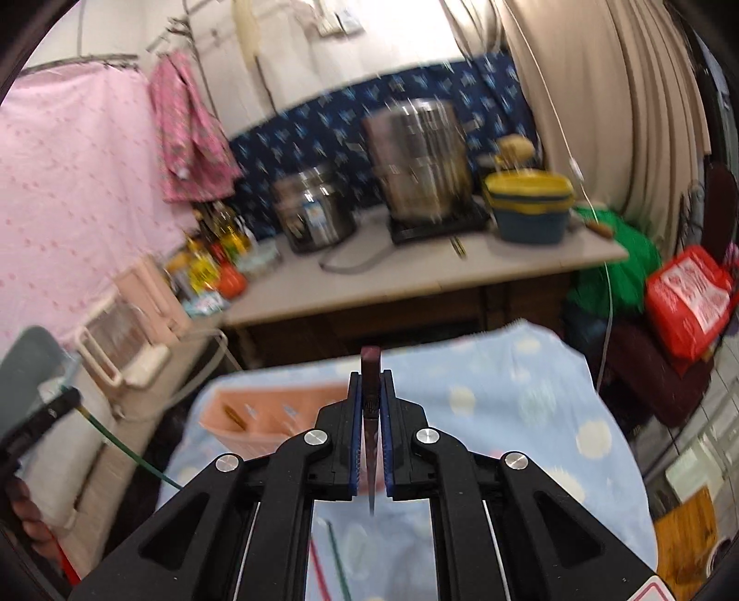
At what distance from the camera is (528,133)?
0.730 m

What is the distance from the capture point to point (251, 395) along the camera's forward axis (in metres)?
0.304

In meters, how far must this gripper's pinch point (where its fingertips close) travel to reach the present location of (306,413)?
0.204

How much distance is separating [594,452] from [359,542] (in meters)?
0.292

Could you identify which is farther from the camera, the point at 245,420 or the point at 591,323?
the point at 591,323

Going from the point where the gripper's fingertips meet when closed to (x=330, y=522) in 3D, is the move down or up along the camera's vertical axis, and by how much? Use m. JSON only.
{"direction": "down", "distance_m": 0.218}

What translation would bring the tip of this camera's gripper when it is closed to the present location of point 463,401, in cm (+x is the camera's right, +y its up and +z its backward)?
(11.9, -8.1, -21.7)

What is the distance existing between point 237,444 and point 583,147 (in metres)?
1.170

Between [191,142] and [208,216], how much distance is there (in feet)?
1.193

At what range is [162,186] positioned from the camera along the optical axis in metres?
0.800

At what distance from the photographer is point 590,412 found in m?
0.263

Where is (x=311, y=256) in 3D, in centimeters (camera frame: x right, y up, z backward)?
(-19.5, 17.5, -90.1)

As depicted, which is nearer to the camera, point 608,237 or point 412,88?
point 608,237

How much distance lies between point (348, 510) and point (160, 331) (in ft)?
2.175

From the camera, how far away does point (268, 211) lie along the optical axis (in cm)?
116.4

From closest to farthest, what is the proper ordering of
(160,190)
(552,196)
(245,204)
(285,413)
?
1. (285,413)
2. (552,196)
3. (160,190)
4. (245,204)

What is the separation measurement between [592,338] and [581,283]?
8.90 inches

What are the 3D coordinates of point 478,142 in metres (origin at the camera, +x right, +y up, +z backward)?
(0.379, 0.594, -0.835)

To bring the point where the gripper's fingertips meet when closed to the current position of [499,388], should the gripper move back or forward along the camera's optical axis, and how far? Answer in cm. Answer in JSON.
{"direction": "forward", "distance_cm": 20.6}

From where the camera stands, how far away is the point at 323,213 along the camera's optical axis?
0.839m

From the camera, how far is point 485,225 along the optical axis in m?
0.716

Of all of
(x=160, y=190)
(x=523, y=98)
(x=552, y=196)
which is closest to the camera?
(x=552, y=196)

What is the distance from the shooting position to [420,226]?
74.7cm

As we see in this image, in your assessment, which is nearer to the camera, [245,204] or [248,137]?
[248,137]

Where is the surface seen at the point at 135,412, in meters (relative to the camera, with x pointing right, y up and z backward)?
(-0.528, -0.226, -0.446)

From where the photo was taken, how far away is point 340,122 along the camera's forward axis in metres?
0.884

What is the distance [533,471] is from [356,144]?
3.529 feet
